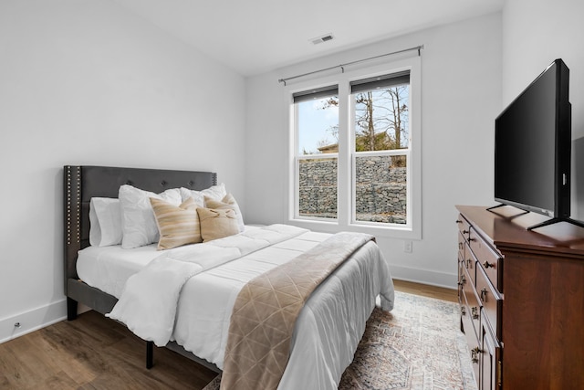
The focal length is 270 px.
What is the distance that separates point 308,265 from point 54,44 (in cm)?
259

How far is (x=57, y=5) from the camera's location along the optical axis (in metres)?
2.17

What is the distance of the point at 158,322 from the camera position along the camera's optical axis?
1.43 m

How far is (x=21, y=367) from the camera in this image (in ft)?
5.47

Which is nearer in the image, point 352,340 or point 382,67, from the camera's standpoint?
point 352,340

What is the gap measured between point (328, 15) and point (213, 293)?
8.89ft

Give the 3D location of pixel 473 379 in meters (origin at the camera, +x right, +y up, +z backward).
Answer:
(1.02, -1.04, -1.55)

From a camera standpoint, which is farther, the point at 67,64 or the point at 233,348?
the point at 67,64

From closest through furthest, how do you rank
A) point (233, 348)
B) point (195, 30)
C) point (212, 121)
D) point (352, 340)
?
point (233, 348)
point (352, 340)
point (195, 30)
point (212, 121)

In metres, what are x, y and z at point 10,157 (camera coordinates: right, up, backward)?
(-2.01, 0.27, -1.96)

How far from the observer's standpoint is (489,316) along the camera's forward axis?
3.40ft

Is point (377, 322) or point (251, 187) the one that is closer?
point (377, 322)

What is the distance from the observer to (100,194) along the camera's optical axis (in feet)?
7.68

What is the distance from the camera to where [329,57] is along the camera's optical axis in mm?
3475

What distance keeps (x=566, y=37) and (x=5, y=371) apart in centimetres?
357

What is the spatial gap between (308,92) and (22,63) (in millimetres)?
2832

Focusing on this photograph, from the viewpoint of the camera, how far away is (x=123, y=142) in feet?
8.68

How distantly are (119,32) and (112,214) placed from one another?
5.63 feet

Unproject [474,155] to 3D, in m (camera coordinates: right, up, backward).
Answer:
(1.83, 0.39, -2.77)

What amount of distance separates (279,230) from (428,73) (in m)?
2.29

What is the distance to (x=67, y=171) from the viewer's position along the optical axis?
2.17m

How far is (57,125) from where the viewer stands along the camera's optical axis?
2.19 m

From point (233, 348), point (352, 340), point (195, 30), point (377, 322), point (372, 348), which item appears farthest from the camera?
point (195, 30)
